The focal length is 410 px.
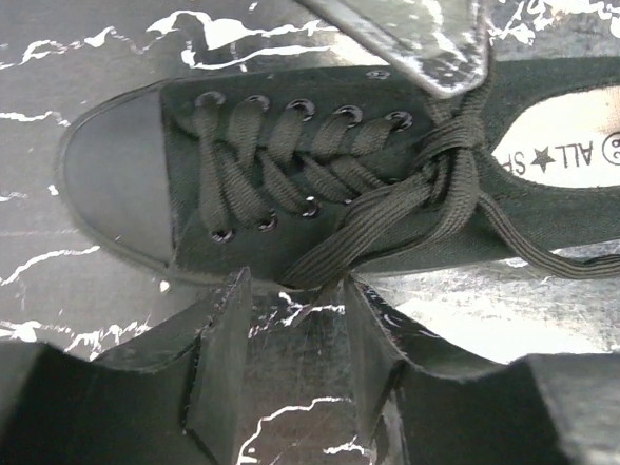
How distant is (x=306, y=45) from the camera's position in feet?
0.613

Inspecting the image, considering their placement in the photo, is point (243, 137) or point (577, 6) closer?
point (243, 137)

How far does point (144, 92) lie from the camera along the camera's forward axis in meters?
0.154

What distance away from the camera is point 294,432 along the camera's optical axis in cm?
18.6

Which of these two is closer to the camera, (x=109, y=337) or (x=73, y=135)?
(x=73, y=135)

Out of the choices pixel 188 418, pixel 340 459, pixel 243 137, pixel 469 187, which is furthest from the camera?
pixel 340 459

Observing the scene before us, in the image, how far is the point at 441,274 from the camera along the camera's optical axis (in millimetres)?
181

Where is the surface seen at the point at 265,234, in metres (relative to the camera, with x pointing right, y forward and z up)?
(-0.016, 0.149, -0.001)

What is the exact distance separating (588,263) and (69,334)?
0.227m

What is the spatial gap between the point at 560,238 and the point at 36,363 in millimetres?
153

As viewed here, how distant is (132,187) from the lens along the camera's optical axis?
0.487 ft

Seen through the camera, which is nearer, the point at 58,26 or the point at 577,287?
the point at 577,287

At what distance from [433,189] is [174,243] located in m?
0.094

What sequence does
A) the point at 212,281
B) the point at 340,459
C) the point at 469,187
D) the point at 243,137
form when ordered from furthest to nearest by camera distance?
the point at 340,459, the point at 212,281, the point at 243,137, the point at 469,187

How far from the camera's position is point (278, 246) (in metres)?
0.151

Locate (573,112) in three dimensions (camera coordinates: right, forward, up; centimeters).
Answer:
(10.1, 15.7, 4.6)

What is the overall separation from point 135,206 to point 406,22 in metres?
0.112

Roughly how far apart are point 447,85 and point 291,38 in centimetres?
11.5

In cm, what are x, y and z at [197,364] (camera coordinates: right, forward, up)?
(-2.2, 7.9, -2.5)

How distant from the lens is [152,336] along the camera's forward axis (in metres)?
0.085

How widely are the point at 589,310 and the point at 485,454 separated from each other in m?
0.167

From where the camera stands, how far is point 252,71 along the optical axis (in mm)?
189

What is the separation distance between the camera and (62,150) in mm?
154
